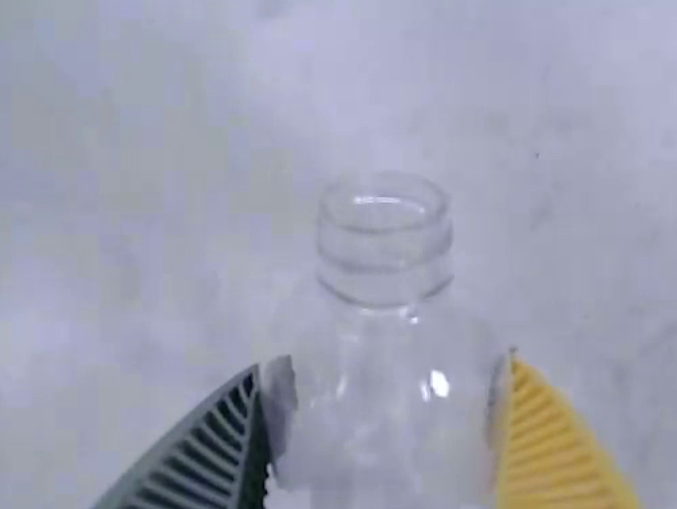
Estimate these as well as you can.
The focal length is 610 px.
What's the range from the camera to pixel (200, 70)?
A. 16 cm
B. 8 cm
A.
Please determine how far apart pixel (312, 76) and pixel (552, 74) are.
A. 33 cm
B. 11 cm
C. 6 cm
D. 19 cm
C.
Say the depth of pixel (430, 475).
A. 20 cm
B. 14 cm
B.
